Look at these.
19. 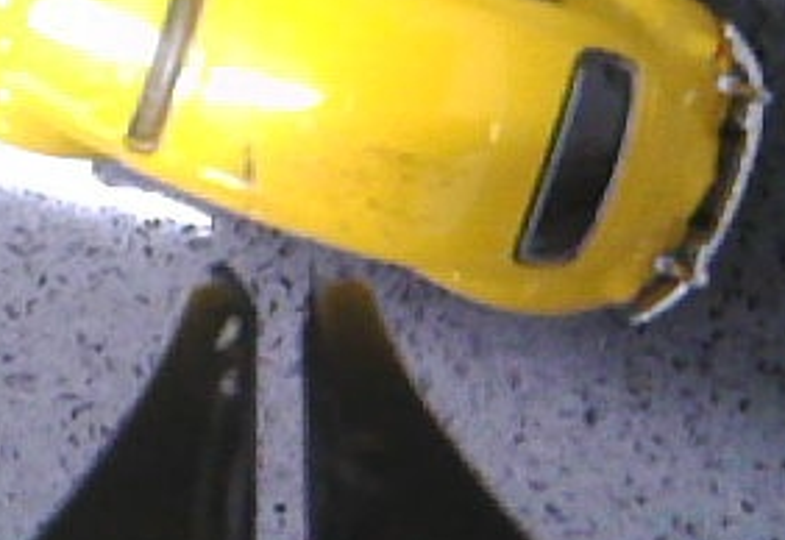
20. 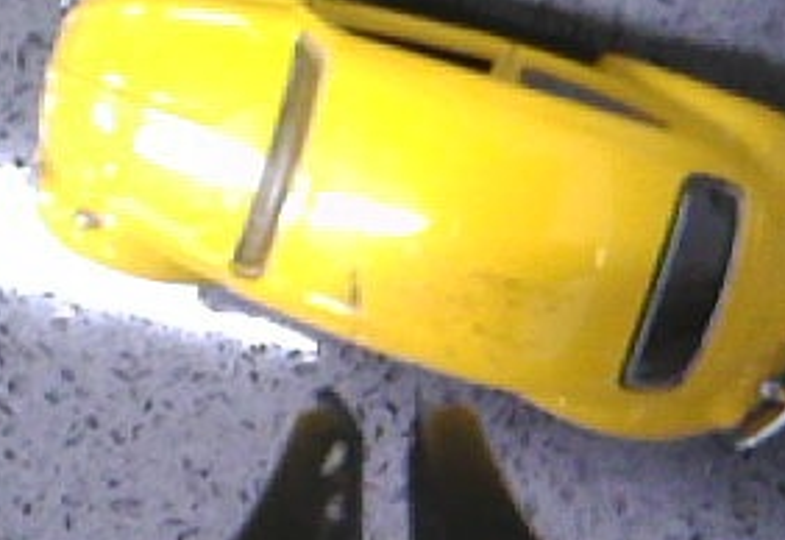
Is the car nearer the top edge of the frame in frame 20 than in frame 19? no
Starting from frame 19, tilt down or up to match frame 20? up
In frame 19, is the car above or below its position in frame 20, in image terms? above
